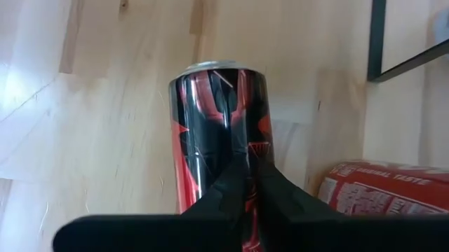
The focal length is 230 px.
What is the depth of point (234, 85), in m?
0.12
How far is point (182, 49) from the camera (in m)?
0.19
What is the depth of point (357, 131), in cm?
18.2
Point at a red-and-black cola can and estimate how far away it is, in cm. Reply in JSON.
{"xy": [219, 98], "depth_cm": 11.5}
